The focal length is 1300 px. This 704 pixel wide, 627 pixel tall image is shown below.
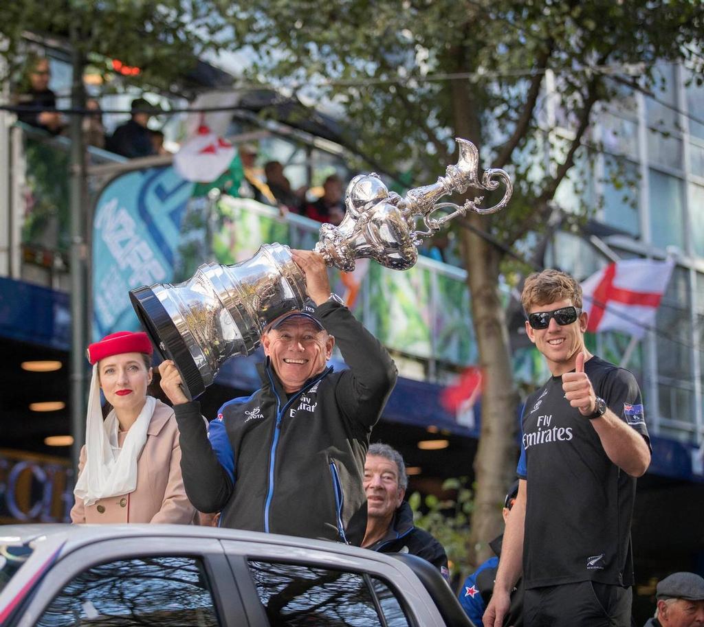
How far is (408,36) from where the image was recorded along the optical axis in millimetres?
14180

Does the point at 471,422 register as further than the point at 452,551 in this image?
Yes

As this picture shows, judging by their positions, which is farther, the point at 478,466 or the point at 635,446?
the point at 478,466

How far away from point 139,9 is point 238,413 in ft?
25.7

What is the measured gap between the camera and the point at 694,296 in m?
26.7

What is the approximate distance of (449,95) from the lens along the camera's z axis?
14383mm

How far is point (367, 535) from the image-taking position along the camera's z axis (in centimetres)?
695

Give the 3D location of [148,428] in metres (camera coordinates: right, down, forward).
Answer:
(-0.90, 0.51, 5.75)

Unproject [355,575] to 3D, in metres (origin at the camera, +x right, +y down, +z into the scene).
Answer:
(0.01, 0.84, 4.16)

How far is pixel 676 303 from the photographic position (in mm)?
26156

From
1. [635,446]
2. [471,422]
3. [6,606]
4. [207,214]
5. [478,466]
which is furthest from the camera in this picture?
[471,422]

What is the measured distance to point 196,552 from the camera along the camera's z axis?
3.78 meters

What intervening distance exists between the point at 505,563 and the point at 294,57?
8611 millimetres

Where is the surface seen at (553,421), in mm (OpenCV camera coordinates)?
(856, 459, 5512)

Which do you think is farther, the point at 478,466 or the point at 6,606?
the point at 478,466

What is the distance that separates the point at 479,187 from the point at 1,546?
2.58 meters

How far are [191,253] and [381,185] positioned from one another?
9.45m

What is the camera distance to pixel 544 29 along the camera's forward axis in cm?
1193

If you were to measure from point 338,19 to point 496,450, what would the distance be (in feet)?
15.1

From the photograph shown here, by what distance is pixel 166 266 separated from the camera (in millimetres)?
13688

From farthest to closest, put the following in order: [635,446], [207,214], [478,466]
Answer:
[207,214] → [478,466] → [635,446]

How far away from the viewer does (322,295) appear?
17.5 feet

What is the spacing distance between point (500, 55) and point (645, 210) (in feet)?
49.9
